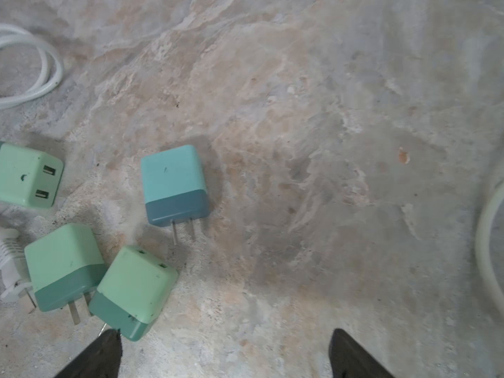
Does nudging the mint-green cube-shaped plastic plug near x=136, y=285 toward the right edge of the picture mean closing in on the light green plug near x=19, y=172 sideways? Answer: no
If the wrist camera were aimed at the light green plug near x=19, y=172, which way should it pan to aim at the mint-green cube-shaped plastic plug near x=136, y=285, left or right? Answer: right
